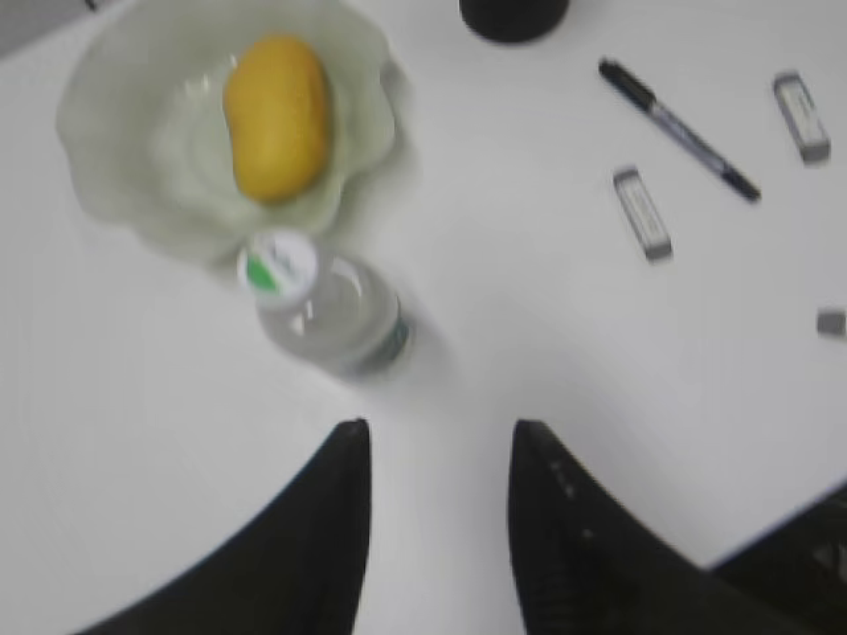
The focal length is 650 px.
1. Does a tool sliding straight from the bottle near (x=327, y=310) to the grey-ended white eraser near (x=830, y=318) move toward the image's left edge?
no
2. Which way should a wrist camera swing, right or left, to re-center its view from the bottle near (x=327, y=310) to the grey-ended white eraser?
right
